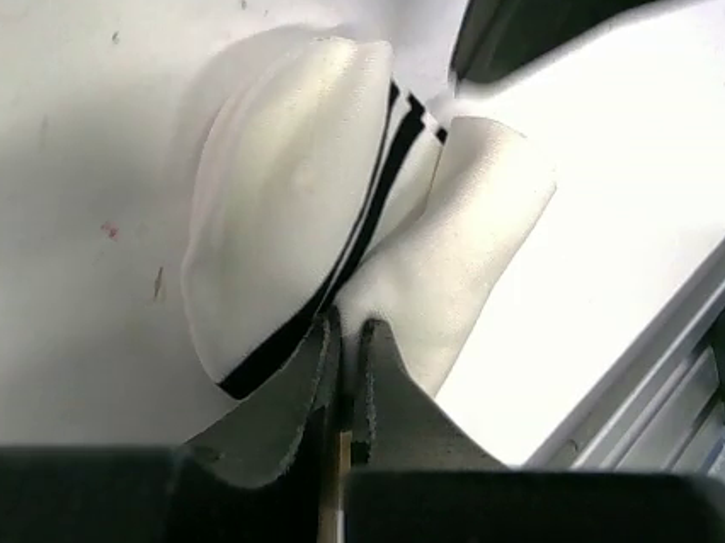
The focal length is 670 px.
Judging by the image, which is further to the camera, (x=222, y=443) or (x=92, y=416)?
(x=92, y=416)

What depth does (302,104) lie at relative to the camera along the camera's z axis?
135 mm

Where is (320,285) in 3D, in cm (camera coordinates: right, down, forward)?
(-0.8, 0.3, 13.6)

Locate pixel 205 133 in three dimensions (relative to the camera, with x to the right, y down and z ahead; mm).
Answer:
(-32, -29, 138)

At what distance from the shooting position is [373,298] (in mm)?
145

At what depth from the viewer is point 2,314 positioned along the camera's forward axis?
11.7cm

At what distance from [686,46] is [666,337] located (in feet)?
0.391

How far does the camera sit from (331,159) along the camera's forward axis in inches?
5.29

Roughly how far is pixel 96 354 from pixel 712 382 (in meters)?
0.265

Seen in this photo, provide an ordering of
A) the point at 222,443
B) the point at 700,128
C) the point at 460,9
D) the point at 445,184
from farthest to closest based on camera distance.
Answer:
the point at 700,128, the point at 460,9, the point at 445,184, the point at 222,443

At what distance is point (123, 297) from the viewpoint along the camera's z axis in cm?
12.9

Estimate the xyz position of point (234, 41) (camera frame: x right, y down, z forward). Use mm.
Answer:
(-27, -49, 140)

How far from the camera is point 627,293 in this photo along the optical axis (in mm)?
245

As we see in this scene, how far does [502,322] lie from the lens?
201mm

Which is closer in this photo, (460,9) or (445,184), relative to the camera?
(445,184)

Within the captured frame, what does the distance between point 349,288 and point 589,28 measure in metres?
0.070

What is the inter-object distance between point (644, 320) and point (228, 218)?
0.607 feet

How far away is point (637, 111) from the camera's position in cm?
24.3

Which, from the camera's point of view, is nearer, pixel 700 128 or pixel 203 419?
pixel 203 419

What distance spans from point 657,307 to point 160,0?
0.707 feet

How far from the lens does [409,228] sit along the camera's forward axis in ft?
0.507

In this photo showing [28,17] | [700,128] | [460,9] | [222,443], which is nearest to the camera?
[222,443]

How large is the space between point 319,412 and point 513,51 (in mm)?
70
